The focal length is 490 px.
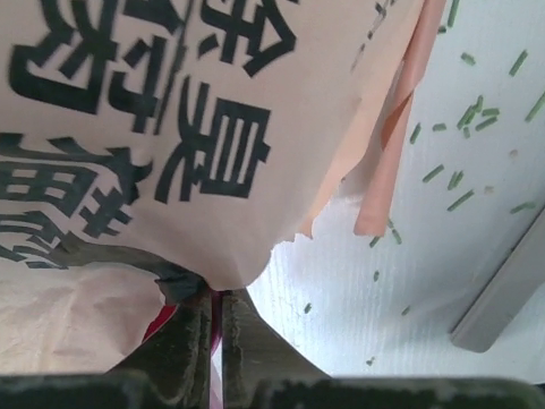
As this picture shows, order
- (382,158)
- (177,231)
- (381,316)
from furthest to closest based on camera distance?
(381,316), (382,158), (177,231)

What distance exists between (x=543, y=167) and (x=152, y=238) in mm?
184

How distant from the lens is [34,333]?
0.163m

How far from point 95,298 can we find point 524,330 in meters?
0.258

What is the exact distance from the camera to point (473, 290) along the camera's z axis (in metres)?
0.258

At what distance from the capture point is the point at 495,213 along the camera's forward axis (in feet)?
0.754

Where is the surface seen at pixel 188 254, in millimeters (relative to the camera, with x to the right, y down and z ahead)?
(-20, 12, 116)

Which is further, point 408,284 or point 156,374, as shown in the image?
point 408,284

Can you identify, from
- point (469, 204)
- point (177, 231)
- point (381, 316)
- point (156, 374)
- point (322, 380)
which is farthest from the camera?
point (381, 316)

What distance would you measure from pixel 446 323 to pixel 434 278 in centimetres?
4.2

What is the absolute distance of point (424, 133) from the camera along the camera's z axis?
188 mm

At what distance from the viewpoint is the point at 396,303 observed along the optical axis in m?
0.242

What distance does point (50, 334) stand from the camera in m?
0.162

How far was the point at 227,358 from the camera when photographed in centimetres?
8.6

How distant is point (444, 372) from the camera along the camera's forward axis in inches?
11.71

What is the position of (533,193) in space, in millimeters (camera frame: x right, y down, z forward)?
(116, -5, 231)

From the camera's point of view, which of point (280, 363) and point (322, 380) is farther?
point (280, 363)

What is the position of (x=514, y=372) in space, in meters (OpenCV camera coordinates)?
(0.158, 0.110, 0.329)

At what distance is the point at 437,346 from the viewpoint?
0.913 ft

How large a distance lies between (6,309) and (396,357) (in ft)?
0.655

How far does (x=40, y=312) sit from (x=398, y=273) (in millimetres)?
154

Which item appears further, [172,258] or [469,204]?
[469,204]

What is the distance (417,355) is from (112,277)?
0.631ft
